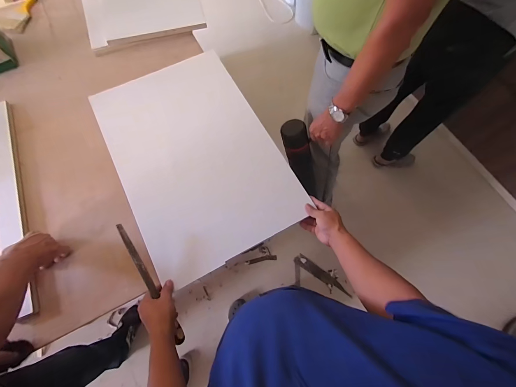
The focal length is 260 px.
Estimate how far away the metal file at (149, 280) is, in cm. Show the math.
Opposite edges: (119, 223), (182, 342)
Actual size ≈ 31.3 cm
Apparent size = sqrt((182 - 119)^2 + (342 - 223)^2) = 135 px
Depth = focal length * actual size / apparent size = 260 * 31.3 / 135 = 60.3 cm
